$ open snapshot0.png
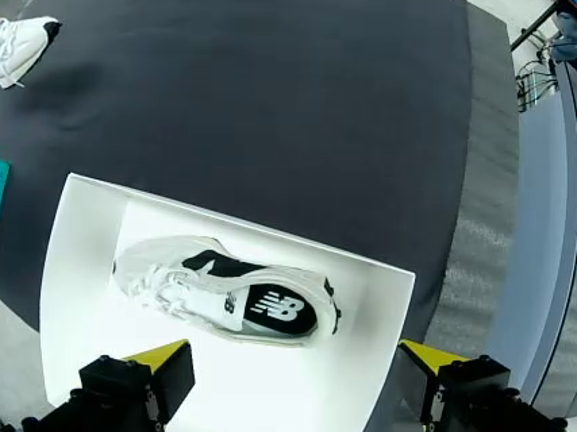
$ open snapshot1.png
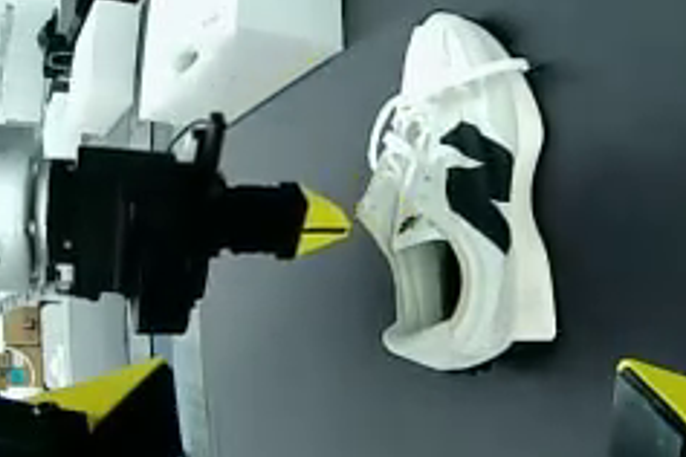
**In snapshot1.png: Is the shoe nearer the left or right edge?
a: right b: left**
a

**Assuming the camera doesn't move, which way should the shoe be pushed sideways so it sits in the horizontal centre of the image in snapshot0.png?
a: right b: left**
a

